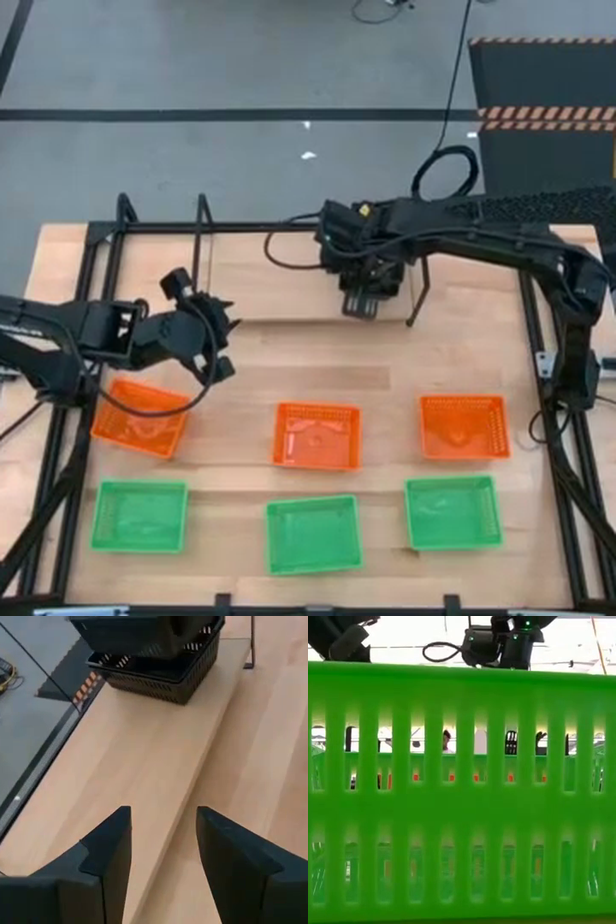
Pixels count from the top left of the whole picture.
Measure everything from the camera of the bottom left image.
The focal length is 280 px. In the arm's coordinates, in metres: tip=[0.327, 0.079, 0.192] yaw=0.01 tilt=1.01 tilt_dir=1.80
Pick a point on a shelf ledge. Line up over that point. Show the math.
Shelf ledge: at (145, 761)
Going straight down, the gripper lands at: (216, 910)
Offset right in the picture ≈ -0.055 m
Offset up in the picture ≈ 0.157 m
Picture right, in the arm's axes = (cos(yaw), sin(yaw)) = (cos(0.01), sin(0.01)) = (1.000, 0.010)
Picture up, in the arm's axes = (-sin(yaw), cos(yaw)) = (-0.010, 1.000)
Move = offset right × picture right + offset up × picture up = -0.055 × (1.000, 0.010) + 0.157 × (-0.010, 1.000) = (-0.057, 0.156) m
Goal = tip + move = (0.327, 0.079) + (-0.057, 0.156) = (0.270, 0.235) m
Distance to move = √((-0.057)² + 0.156²) = 0.166 m
Lined up to begin with (within 0.02 m)? 0.166 ≥ 0.02, so no
